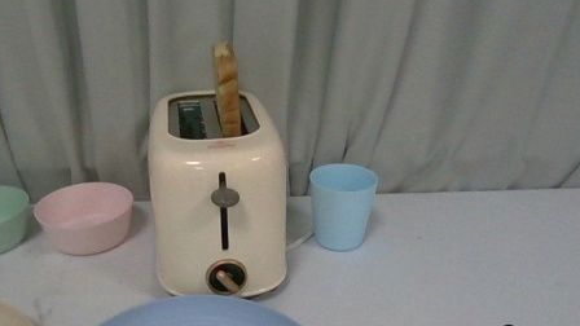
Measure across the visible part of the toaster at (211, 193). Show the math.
Physical size ~ 12.5 cm
Opposite edges: (150, 193), (285, 193)
Size in pixels = 285 - 150 = 135 px
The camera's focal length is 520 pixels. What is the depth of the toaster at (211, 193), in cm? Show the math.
Distance = focal length * physical size / size in pixels = 520 * 12.5 / 135 = 48.1 cm
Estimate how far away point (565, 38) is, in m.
0.602
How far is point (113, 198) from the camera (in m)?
0.683
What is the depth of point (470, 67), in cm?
61.7
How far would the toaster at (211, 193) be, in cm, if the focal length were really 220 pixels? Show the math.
Distance = focal length * physical size / size in pixels = 220 * 12.5 / 135 = 20.4 cm
